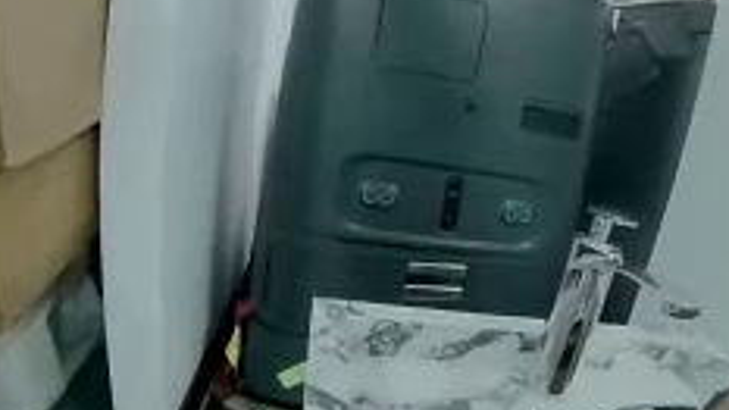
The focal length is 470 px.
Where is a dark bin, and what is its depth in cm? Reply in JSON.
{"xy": [452, 104], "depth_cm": 71.9}
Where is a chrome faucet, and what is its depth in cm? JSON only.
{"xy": [583, 302], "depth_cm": 40.2}
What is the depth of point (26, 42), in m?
0.376
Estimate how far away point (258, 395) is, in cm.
85.6
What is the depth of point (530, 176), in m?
0.787
